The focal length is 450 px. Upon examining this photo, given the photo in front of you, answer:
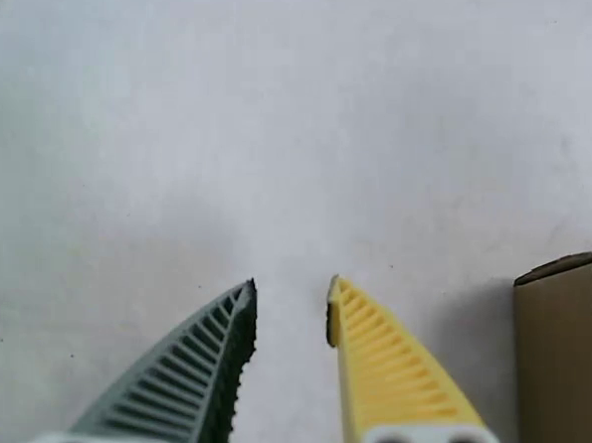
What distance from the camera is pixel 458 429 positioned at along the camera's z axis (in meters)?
0.084

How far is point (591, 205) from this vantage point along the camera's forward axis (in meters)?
0.211

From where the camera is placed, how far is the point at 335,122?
216mm

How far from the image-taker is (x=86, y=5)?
0.223m

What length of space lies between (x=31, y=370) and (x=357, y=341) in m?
0.137

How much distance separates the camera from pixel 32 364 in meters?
0.174

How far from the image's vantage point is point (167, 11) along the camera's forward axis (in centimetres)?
22.7

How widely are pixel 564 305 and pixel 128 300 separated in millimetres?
164

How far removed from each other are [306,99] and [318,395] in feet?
0.442

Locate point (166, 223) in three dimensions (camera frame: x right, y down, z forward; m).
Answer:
(-0.056, 0.001, 0.195)

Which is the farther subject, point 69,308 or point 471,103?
point 471,103

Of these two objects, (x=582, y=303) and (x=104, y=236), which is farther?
(x=104, y=236)

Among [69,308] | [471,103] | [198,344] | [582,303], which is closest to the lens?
[198,344]

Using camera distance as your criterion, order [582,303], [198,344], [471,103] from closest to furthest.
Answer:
[198,344]
[582,303]
[471,103]

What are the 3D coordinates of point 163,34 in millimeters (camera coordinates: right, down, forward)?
(-65, -93, 223)

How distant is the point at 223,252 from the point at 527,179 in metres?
0.146

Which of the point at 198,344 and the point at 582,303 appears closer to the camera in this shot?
the point at 198,344

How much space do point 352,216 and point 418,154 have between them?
0.045 m

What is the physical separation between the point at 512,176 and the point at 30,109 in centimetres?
22.6

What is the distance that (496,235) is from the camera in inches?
8.06

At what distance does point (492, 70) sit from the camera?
23.1cm

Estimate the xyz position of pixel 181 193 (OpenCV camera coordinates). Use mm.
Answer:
(-51, -13, 200)

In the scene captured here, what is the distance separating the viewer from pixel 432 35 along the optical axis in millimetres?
235
